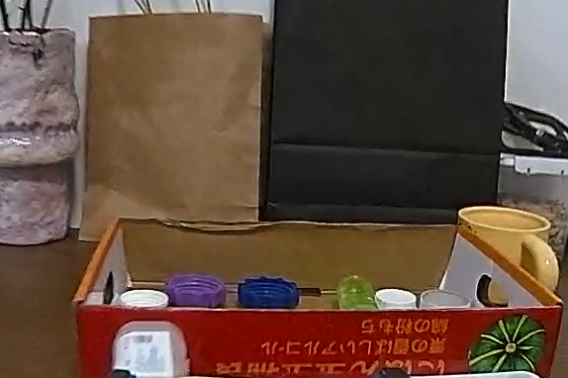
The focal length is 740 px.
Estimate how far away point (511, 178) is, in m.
0.800
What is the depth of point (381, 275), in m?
0.703
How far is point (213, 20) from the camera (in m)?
0.817
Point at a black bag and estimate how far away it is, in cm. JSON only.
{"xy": [385, 85], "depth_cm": 77.7}
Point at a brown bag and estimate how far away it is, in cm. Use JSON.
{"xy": [170, 80], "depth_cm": 82.7}
